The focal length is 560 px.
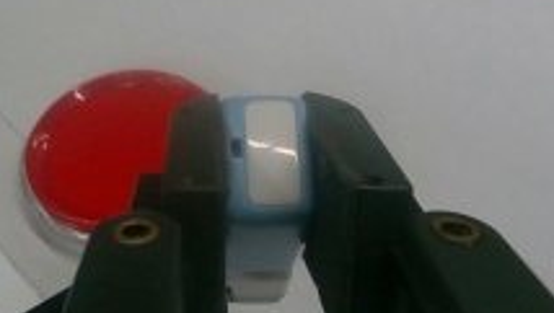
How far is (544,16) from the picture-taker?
0.908 ft

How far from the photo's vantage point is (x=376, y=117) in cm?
23.6

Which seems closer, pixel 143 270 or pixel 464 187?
pixel 143 270

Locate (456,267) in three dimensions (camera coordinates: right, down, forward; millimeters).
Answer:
(20, 12, 68)

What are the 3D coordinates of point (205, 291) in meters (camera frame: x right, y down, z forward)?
(-0.010, 0.019, 0.079)

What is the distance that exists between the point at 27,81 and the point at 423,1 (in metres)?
0.195

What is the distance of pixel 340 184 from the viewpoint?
7.9cm

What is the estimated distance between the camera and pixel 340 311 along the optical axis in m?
0.082

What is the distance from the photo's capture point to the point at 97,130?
0.690ft

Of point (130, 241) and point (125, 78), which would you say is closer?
point (130, 241)

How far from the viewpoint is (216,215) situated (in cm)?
7.7

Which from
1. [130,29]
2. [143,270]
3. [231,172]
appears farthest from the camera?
[130,29]

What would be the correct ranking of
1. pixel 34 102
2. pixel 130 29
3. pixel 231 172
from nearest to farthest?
pixel 231 172 < pixel 34 102 < pixel 130 29

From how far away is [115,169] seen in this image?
20.1 centimetres

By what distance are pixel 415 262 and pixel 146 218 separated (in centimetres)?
3.4

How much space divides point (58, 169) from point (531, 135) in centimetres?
18.2

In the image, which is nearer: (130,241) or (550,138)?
(130,241)

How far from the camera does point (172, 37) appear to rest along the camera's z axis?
0.265m

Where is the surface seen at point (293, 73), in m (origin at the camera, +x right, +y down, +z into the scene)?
(0.007, -0.037, 0.250)

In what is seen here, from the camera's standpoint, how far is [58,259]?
0.192m

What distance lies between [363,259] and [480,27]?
0.223m

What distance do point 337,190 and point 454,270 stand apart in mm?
19

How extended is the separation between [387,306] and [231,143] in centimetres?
3.4
